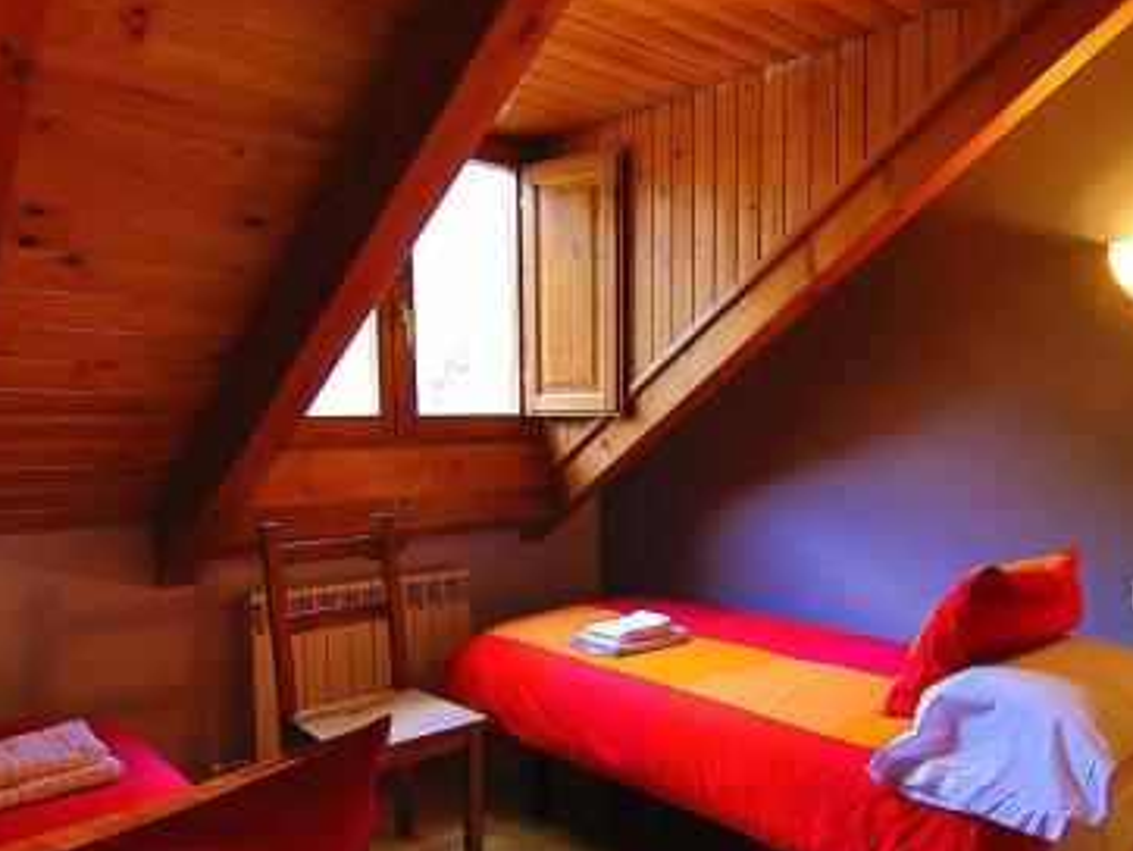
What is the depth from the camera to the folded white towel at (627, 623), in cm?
303.7
